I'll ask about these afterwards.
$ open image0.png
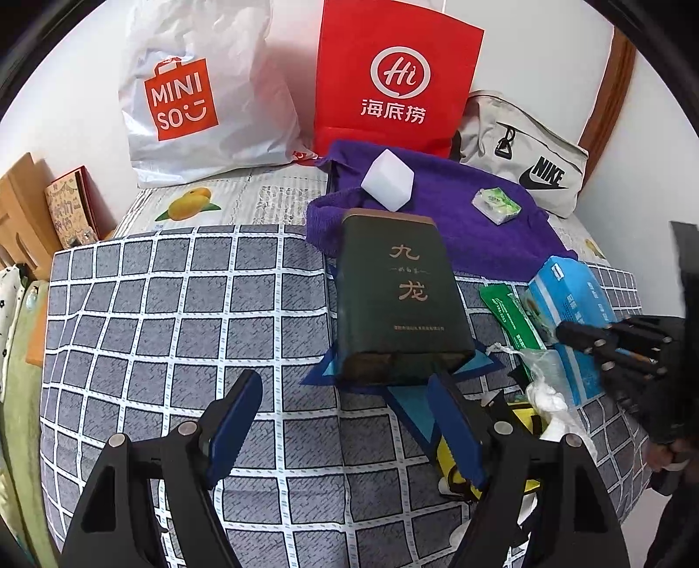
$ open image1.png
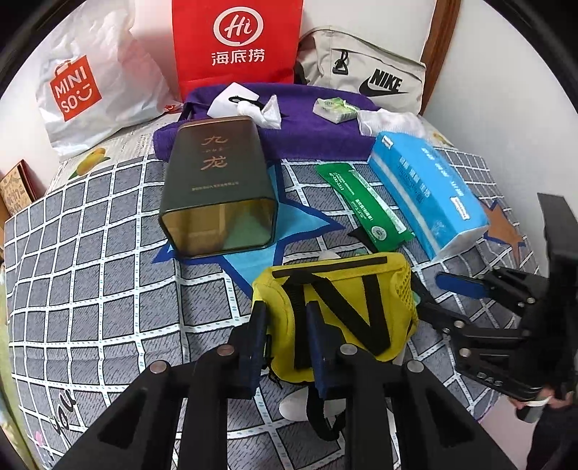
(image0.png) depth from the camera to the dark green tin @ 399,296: 0.156 m
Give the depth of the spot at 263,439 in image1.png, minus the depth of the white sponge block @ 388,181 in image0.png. -0.164 m
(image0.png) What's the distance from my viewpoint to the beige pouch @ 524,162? 0.343 m
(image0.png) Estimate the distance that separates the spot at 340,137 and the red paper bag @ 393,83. 0.118 m
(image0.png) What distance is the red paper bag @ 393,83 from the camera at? 0.276 m
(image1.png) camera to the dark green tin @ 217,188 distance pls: 0.132 m
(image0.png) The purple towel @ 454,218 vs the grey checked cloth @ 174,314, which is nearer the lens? the grey checked cloth
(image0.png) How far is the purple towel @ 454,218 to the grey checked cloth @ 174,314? 0.327 m
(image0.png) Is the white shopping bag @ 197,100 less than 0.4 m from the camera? yes
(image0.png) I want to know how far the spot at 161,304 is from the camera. 0.194 m
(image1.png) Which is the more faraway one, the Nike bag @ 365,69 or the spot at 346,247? the Nike bag @ 365,69
